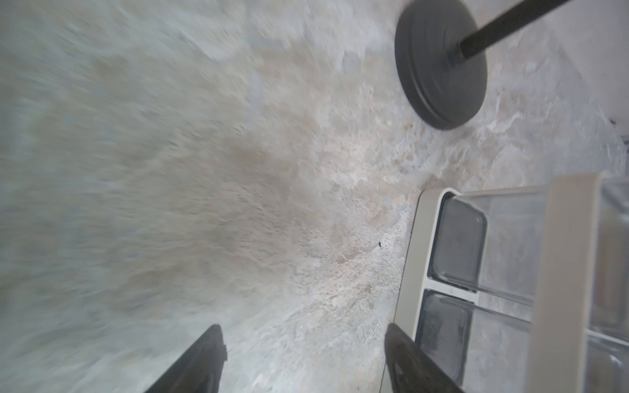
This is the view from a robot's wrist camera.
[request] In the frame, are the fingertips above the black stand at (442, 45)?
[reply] No.
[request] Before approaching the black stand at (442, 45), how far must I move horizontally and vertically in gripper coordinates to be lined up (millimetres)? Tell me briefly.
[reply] Shift 114 mm right and 117 mm up.
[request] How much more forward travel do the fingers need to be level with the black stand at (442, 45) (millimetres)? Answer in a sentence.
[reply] To be level with the black stand at (442, 45), the gripper must still advance 157 mm.
